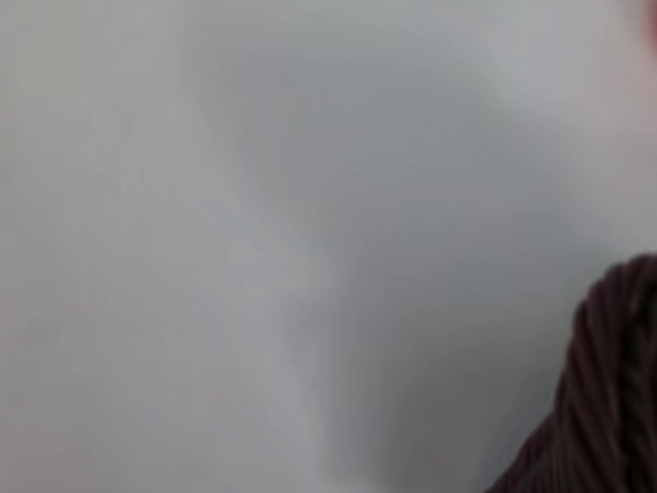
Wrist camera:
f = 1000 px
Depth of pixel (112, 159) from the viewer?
28.4 centimeters

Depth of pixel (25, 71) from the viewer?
28.8 centimeters

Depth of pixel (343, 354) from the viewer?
27.8 centimeters

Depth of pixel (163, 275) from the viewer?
27.3 centimeters

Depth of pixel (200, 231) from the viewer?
28.3 centimeters

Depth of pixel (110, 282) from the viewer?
26.8 centimeters

